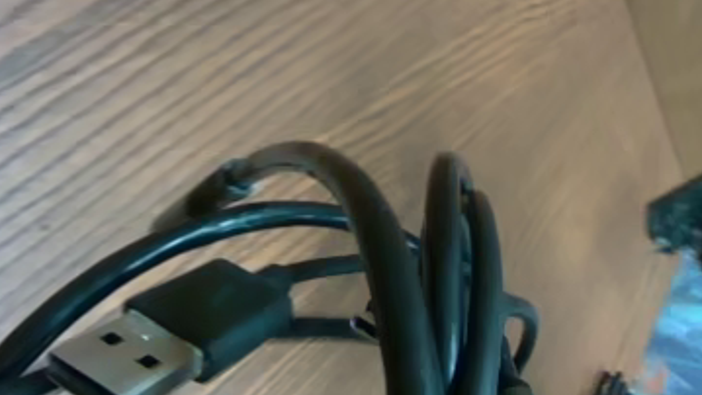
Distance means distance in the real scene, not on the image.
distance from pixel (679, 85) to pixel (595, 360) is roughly 43.6 cm
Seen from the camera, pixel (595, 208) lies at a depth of 65.7 cm.
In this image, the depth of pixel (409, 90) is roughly 47.3 cm.
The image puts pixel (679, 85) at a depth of 82.4 cm.
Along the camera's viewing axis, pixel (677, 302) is 101.1 cm out.
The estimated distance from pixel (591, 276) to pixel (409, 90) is 30.2 cm.
